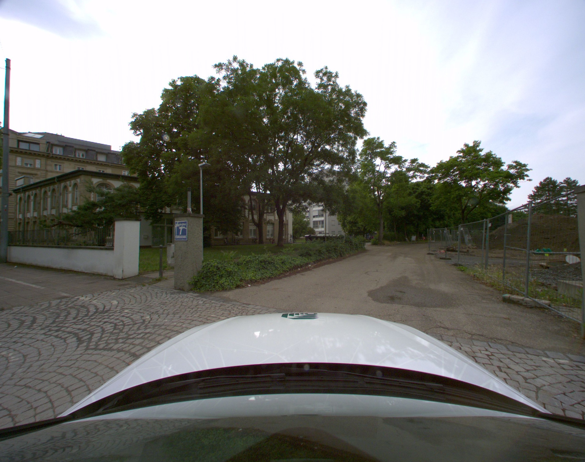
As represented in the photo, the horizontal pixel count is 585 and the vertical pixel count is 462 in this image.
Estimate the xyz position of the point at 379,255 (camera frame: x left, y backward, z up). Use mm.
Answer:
(-6310, -16623, -1973)

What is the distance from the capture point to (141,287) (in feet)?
19.9

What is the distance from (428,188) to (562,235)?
66.9ft

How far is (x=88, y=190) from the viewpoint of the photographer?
17.9 m

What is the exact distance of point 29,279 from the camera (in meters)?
7.47

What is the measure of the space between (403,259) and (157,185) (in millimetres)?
22151

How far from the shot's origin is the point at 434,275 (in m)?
7.84

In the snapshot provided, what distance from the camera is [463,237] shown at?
9.95 metres

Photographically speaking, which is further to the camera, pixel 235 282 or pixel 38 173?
pixel 38 173

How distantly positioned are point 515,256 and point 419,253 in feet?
46.4

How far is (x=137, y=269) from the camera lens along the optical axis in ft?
23.7

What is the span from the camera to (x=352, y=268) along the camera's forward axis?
367 inches

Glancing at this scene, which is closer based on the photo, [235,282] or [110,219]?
[235,282]

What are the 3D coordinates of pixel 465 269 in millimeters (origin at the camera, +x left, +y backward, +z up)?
(-6722, -8689, -1553)

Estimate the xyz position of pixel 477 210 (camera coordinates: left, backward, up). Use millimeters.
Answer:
(-23040, -27828, 2429)

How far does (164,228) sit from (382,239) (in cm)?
2784

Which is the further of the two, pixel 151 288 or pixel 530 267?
pixel 151 288

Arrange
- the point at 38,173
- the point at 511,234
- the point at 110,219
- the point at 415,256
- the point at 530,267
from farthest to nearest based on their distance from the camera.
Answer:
the point at 38,173, the point at 110,219, the point at 415,256, the point at 511,234, the point at 530,267

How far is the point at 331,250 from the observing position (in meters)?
13.1

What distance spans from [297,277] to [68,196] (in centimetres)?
2958

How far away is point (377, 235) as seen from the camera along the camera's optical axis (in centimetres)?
3175

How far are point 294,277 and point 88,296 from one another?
532cm

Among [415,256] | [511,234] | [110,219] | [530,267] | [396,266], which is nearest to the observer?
[530,267]
